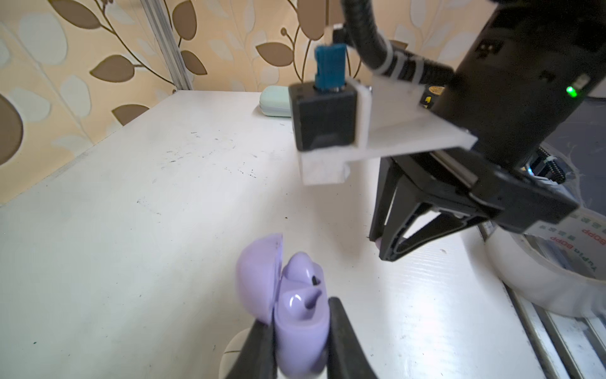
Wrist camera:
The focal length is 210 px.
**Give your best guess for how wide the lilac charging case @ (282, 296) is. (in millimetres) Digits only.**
27

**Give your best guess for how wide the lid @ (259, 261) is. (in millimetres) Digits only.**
17

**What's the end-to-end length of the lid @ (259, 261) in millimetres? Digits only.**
30

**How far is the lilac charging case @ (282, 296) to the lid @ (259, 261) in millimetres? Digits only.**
16

